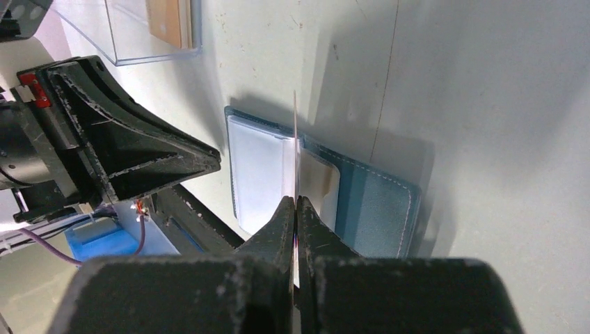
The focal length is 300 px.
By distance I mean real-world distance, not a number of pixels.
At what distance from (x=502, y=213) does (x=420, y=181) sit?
0.03 metres

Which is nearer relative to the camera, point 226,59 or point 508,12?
point 508,12

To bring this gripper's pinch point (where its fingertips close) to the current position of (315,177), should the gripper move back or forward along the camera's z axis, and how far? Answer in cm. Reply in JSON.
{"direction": "forward", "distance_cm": 2.4}

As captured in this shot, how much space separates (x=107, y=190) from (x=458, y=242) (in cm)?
22.9

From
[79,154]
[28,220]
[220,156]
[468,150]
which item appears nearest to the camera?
[468,150]

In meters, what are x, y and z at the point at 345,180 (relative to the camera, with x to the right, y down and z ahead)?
(0.027, 0.007, 0.167)

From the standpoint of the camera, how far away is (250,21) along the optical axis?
18.4cm

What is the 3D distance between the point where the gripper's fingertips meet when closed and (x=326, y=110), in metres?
0.05

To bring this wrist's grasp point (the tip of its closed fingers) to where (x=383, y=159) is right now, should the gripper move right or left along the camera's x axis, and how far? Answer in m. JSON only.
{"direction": "right", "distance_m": 0.043}

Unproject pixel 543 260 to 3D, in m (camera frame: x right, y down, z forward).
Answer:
(0.091, 0.034, 0.110)

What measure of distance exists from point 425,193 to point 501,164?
0.03 m

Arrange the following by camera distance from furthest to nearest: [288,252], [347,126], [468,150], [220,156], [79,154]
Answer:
1. [220,156]
2. [79,154]
3. [347,126]
4. [468,150]
5. [288,252]

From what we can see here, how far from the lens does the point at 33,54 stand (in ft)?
0.65

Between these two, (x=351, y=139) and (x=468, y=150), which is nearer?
(x=468, y=150)

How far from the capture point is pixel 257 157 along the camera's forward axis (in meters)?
0.20

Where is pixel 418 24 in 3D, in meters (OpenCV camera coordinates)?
(0.047, -0.056, 0.116)

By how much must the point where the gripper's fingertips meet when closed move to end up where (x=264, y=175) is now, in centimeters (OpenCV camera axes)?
(-2.1, -1.3, 5.2)

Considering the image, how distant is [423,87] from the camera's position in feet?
0.40

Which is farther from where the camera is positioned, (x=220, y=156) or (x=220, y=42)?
(x=220, y=156)

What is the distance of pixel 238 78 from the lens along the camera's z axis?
211 mm

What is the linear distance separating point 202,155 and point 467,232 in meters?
0.19

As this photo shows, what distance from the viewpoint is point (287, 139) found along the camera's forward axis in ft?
0.58

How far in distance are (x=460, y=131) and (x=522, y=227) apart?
4.3cm

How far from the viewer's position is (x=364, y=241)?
169 millimetres

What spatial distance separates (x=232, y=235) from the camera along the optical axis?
0.991 ft

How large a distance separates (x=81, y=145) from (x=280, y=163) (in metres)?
0.14

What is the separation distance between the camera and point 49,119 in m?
0.18
